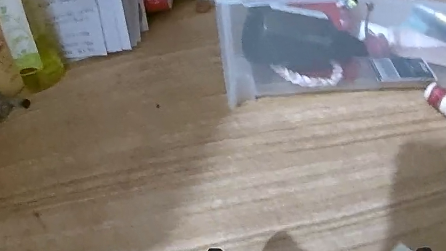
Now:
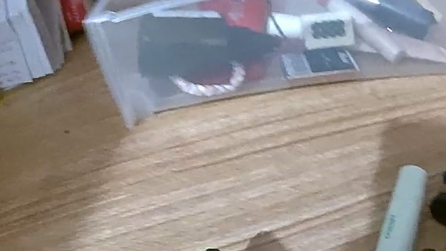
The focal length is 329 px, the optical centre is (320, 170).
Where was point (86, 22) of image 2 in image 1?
[217, 1]
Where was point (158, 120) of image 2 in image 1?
[259, 104]
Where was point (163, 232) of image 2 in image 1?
[279, 204]
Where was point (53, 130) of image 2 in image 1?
[140, 102]
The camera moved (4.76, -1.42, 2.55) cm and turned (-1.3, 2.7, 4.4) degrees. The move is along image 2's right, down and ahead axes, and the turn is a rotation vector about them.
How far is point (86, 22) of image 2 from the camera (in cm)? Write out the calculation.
Same point in image 1: (217, 1)
Lens distortion: too large to triangulate
Depth by eye ≈ 11.9 cm
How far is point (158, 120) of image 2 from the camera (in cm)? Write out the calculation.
Same point in image 1: (259, 104)
Lens distortion: too large to triangulate
Depth by eye ≈ 18.7 cm
